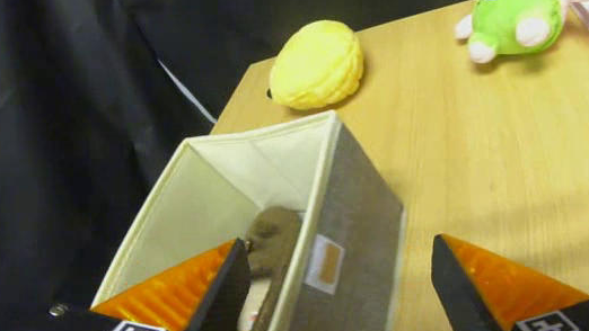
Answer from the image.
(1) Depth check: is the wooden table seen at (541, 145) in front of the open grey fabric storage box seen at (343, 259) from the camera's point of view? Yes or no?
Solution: No.
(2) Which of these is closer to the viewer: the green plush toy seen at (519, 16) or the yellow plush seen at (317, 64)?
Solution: The green plush toy.
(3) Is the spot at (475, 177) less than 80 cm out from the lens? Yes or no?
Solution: Yes.
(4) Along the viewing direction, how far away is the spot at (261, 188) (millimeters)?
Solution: 381 mm.
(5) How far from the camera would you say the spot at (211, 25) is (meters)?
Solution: 0.887 m.
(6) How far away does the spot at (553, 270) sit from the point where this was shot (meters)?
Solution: 0.243 m.
